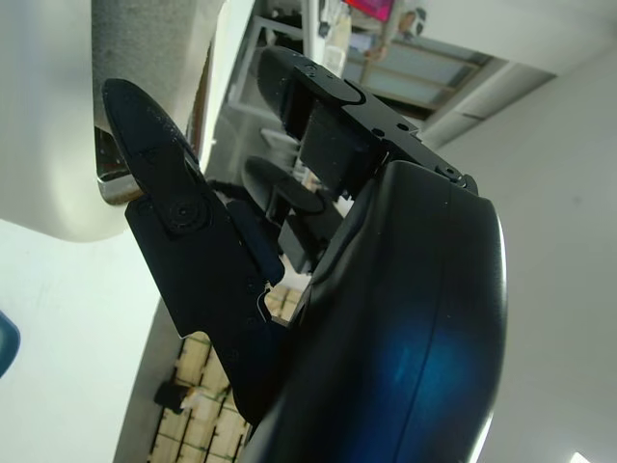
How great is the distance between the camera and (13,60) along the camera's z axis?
0.346 feet

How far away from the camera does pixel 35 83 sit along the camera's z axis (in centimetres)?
10.7

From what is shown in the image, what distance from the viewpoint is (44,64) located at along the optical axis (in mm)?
107

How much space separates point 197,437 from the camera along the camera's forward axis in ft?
8.876

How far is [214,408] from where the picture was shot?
270.4cm

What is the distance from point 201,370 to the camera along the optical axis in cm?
277.9

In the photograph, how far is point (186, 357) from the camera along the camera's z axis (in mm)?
2807

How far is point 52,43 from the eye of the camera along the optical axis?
4.22 inches
